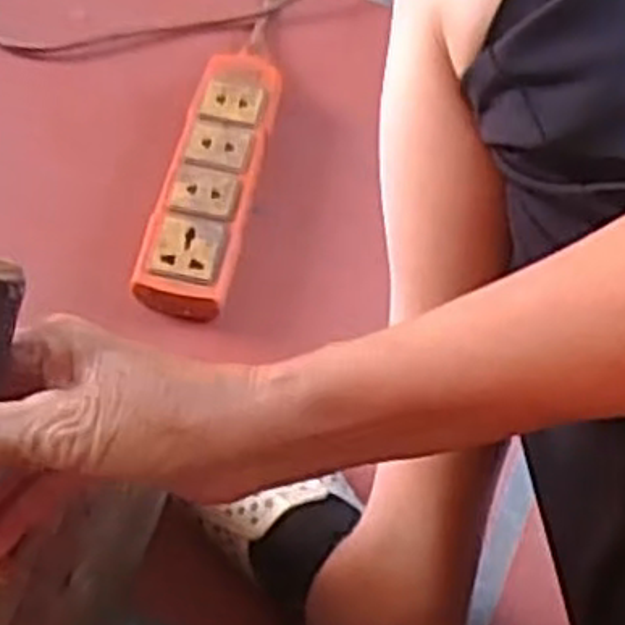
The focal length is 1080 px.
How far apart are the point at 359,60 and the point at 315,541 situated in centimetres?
40.3

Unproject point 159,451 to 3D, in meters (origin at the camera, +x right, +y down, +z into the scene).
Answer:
(-0.053, 0.048, 0.373)

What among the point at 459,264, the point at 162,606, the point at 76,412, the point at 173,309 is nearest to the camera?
the point at 76,412

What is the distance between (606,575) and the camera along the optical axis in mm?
443

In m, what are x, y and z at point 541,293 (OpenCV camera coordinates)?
(0.081, -0.007, 0.385)

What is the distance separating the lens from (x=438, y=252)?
463 mm

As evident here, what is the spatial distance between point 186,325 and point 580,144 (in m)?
0.377

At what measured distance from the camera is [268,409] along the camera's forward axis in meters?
0.377

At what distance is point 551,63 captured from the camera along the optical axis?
1.316ft

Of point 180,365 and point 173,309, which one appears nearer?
point 180,365

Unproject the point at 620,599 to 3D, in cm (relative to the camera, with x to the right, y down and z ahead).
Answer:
(12.3, 11.5, 44.3)

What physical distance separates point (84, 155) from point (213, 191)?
11.9 cm

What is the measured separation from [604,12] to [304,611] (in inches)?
13.26

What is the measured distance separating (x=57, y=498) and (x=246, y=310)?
32.2 cm

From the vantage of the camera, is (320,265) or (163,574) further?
(320,265)

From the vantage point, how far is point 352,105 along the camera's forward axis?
2.668ft

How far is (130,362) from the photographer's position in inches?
15.15

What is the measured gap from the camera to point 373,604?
0.548m

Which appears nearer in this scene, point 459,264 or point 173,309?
point 459,264

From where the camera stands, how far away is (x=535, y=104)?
1.334 ft

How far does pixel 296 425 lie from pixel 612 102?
0.544 feet

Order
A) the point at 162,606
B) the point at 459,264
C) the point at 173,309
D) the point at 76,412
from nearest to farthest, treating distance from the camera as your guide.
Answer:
the point at 76,412 < the point at 459,264 < the point at 162,606 < the point at 173,309

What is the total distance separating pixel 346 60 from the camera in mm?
829
